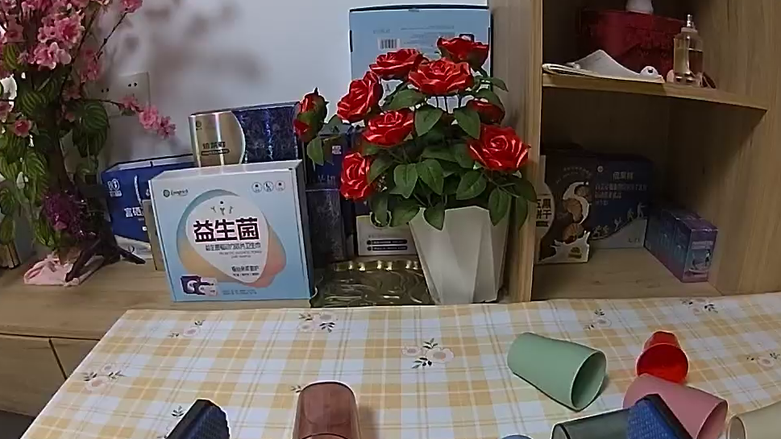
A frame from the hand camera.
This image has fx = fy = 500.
**Question:** Suppose the image were accidentally flipped horizontally. Would the pink cup located at (x=703, y=415) then show up to the left or right of the green cup located at (x=569, y=371)?
**Answer:** left

**Question:** Would the centre of the photo get closer to the pink cup located at (x=703, y=415) if the pink cup located at (x=703, y=415) were nudged slightly rightward?
**Answer:** no

**Question:** Compared with the right side of the image, does the left side show more or less of the green cup located at (x=569, y=371)?
**Answer:** less

